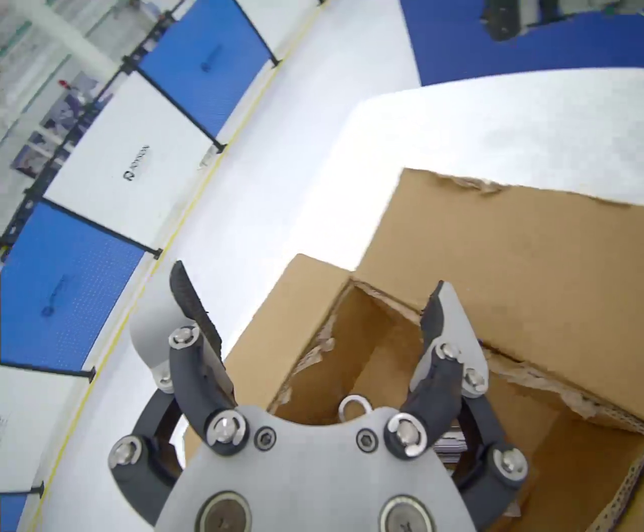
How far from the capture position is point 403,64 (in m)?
1.67

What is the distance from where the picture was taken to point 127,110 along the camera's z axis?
6.704 ft

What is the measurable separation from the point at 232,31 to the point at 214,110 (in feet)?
2.93

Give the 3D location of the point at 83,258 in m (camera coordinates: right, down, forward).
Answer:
(-2.070, -0.103, 2.079)

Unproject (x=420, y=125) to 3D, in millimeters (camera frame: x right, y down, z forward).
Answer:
(231, -304, 497)

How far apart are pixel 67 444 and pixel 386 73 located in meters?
4.31

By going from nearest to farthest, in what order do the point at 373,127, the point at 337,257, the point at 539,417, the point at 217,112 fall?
the point at 539,417, the point at 337,257, the point at 373,127, the point at 217,112

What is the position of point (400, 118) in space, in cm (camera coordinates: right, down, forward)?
(20.4, -34.6, 54.0)

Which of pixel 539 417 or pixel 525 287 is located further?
pixel 539 417

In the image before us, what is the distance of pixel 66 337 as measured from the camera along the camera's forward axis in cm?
211.7

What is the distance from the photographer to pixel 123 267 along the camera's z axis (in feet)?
7.63

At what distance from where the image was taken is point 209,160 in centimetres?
270.3

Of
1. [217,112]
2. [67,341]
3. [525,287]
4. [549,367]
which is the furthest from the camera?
[217,112]

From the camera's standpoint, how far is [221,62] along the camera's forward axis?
2.50 meters

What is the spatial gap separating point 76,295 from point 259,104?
2.73 metres

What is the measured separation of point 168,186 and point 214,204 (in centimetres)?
62.2

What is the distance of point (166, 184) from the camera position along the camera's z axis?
2426 millimetres

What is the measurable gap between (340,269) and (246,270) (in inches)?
57.78

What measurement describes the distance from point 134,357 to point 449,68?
8.845ft

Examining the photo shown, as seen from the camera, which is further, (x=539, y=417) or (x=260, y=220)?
(x=260, y=220)

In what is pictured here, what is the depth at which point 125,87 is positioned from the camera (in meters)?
1.98

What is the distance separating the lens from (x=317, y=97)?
2100 millimetres

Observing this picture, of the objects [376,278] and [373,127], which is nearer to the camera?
[376,278]
